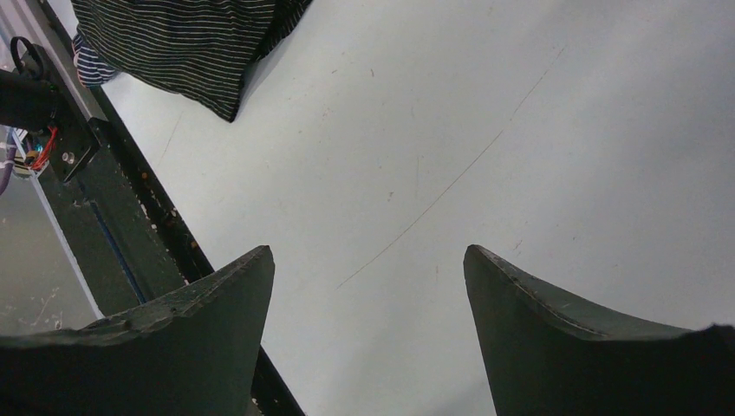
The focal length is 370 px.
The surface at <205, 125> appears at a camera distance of 39 centimeters.
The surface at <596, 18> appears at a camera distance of 27 centimeters.
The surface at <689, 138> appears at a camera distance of 24 centimeters.
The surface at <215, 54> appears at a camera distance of 35 centimeters.
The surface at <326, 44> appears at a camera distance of 35 centimeters.
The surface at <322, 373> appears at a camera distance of 32 centimeters.
